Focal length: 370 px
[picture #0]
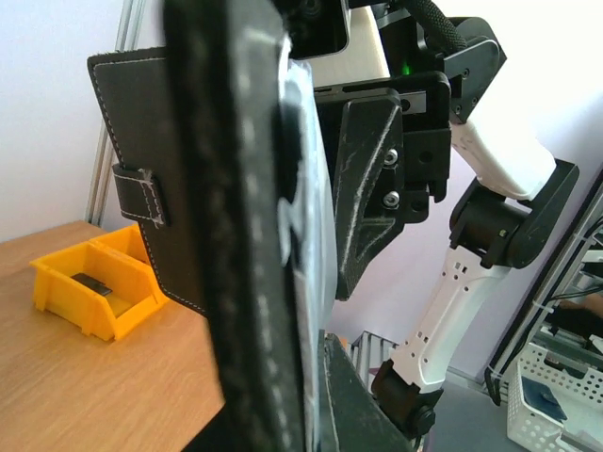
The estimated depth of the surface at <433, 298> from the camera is forty-eight centimetres.
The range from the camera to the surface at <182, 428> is forty-eight centimetres.
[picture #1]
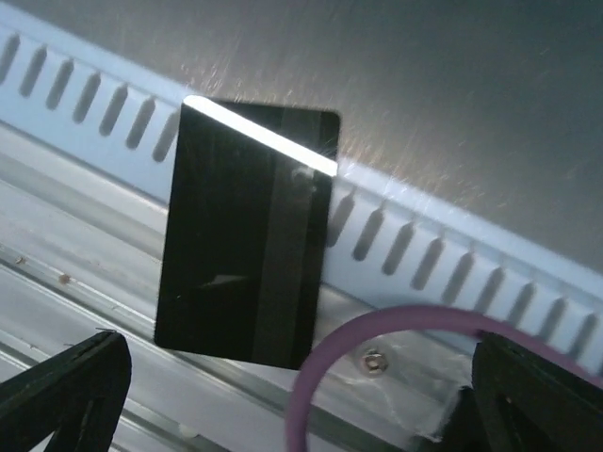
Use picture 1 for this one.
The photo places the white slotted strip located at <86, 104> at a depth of thirteen centimetres.
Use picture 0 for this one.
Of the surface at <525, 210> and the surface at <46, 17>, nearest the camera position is the surface at <525, 210>.
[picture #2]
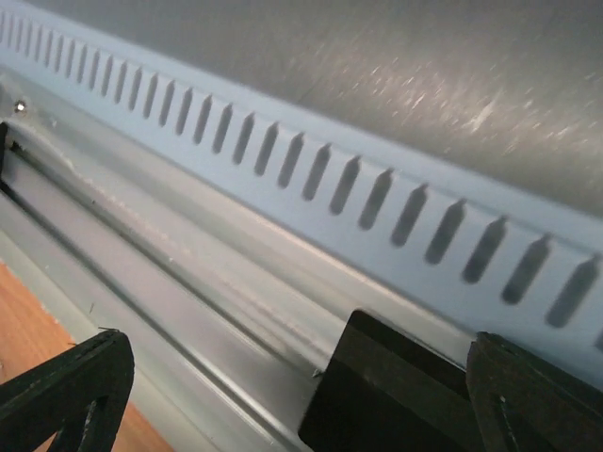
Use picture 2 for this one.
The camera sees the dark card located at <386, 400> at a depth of eleven centimetres.
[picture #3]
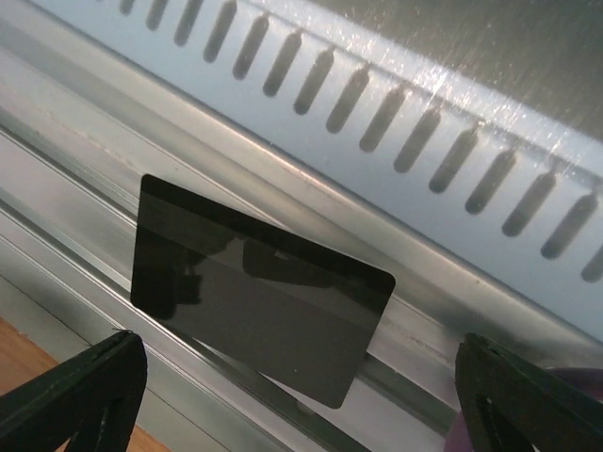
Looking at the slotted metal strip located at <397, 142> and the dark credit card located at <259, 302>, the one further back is the dark credit card.
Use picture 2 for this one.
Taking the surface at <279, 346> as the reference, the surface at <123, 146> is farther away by three centimetres.
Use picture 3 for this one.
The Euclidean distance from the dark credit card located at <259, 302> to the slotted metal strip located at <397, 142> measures seven centimetres.
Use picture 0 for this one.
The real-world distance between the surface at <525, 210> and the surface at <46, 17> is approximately eighty centimetres.
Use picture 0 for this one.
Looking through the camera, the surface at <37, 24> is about sixty-two centimetres away.
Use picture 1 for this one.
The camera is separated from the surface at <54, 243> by thirteen centimetres.
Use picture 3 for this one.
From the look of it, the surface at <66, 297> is fifteen centimetres from the camera.
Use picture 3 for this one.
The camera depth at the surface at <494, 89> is nine centimetres.
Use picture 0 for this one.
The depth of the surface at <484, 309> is seventy-eight centimetres.
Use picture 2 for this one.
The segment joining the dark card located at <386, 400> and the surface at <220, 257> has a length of eight centimetres.
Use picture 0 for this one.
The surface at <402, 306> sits eighty-three centimetres from the camera.
